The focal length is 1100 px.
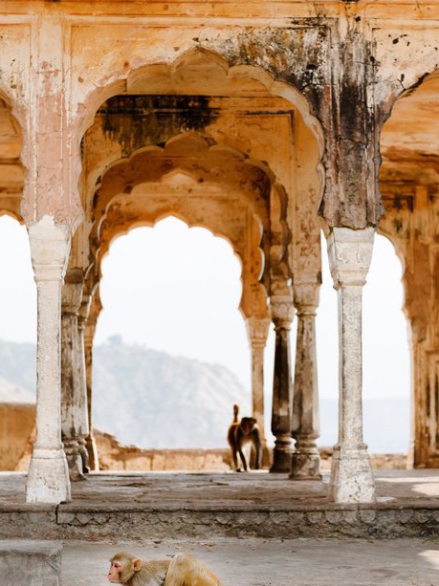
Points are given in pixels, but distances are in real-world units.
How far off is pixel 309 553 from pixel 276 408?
5035 millimetres

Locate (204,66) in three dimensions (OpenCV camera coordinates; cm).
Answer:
(-15, -218, 1061)

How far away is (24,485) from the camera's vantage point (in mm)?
10914

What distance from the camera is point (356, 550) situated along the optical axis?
7.91m

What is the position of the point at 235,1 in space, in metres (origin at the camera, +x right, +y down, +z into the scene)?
(0.13, -2.35, 8.91)

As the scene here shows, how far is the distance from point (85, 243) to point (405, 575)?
20.6 ft

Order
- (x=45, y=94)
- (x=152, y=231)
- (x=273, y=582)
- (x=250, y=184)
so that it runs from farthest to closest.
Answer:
(x=152, y=231), (x=250, y=184), (x=45, y=94), (x=273, y=582)

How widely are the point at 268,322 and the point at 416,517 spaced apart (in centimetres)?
892

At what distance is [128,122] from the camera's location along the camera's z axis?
11.5 m

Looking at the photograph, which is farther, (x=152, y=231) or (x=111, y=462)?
(x=152, y=231)

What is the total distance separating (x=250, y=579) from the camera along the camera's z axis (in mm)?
6656

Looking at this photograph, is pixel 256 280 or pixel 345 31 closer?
pixel 345 31

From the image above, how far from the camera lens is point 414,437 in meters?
14.9

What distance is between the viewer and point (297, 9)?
9.00 meters

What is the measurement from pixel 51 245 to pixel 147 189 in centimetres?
760

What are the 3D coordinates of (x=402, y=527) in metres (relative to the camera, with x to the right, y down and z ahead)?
(1.40, 1.79, 8.40)

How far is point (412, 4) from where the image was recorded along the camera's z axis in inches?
355

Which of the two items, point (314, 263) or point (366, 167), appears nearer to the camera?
point (366, 167)

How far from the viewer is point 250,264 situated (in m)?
16.6

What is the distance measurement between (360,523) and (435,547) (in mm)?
613

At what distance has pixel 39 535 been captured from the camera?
323 inches

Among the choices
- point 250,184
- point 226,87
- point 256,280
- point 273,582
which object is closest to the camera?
point 273,582

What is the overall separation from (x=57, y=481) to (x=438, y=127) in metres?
6.51
